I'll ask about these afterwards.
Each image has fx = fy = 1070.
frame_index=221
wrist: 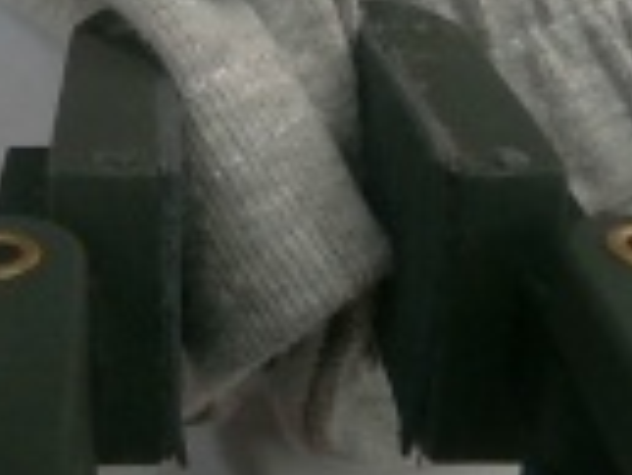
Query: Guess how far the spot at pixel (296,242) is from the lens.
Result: 7.5 cm
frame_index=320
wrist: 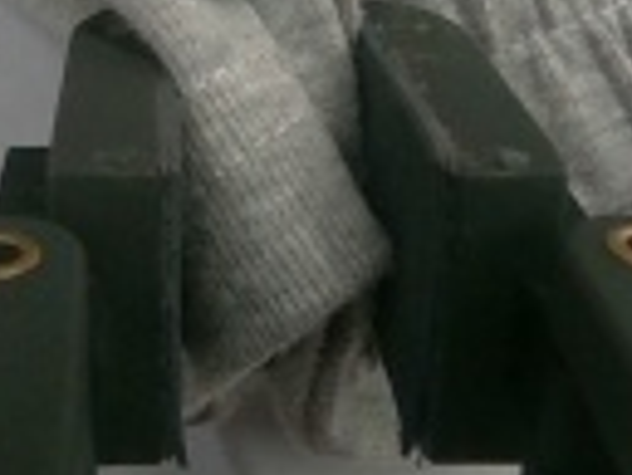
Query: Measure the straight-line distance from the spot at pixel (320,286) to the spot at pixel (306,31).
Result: 2.2 cm
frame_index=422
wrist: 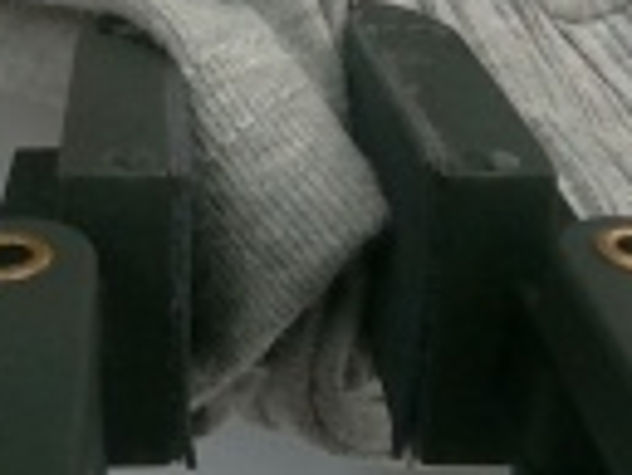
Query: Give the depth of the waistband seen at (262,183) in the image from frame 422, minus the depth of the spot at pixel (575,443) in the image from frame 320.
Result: 2.3 cm
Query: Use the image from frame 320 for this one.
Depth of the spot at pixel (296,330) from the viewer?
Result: 7.7 cm
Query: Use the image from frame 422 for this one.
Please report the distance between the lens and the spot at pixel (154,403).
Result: 8.3 cm
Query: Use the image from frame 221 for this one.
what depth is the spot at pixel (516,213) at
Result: 6.9 cm
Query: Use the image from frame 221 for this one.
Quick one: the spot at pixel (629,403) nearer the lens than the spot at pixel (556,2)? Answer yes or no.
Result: yes
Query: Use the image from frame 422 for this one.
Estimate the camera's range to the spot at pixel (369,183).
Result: 9.5 cm
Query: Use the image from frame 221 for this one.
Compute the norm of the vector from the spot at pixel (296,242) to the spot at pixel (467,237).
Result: 1.3 cm
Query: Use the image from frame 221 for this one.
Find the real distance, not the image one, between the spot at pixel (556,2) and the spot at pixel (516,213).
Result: 4.2 cm
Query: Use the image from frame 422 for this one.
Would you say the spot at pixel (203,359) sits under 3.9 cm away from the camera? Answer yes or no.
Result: no
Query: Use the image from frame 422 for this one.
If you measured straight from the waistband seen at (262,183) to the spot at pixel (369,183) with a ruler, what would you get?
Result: 1.0 cm
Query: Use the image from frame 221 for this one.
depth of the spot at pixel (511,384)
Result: 7.4 cm
